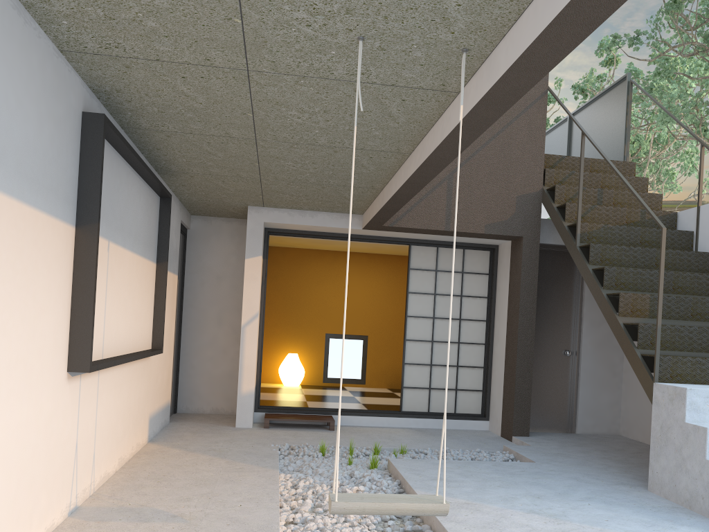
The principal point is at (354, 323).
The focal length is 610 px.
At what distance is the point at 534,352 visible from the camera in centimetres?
652

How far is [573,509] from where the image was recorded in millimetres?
3572

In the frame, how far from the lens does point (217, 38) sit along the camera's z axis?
247 centimetres

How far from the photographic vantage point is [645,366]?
13.9ft

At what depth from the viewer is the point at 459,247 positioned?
675 centimetres

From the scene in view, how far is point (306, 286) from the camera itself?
926 centimetres

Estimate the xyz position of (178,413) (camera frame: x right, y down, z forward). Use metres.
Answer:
(-1.93, 0.98, 6.71)

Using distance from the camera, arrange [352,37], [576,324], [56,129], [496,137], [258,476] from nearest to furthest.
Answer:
1. [352,37]
2. [56,129]
3. [258,476]
4. [496,137]
5. [576,324]

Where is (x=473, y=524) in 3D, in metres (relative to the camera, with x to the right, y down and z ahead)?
(0.62, 1.05, 3.20)

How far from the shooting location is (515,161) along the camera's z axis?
6045 millimetres

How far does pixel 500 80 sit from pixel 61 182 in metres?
1.97

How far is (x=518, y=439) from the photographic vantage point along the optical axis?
5.90 metres

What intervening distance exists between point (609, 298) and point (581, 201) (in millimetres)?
981

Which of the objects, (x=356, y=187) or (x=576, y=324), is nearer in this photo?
(x=356, y=187)

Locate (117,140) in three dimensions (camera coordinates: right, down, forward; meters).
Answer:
(-1.30, -1.01, 3.36)

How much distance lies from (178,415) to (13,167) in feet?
15.1

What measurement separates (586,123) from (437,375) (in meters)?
3.77

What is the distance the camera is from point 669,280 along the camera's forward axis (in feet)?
16.3

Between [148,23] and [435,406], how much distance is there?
513 cm

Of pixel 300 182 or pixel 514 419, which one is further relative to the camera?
pixel 514 419

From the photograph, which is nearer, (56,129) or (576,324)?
(56,129)

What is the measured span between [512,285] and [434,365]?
1225mm

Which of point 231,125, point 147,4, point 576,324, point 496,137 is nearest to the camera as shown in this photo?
point 147,4
